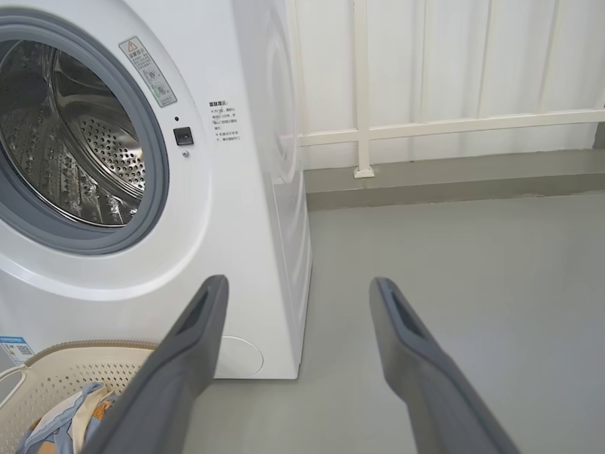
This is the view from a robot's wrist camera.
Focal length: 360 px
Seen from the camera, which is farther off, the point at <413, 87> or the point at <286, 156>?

point at <413, 87>

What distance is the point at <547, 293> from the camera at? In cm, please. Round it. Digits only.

77

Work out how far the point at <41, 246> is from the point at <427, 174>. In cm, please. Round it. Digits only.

110

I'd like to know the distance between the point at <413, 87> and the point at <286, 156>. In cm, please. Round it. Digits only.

76

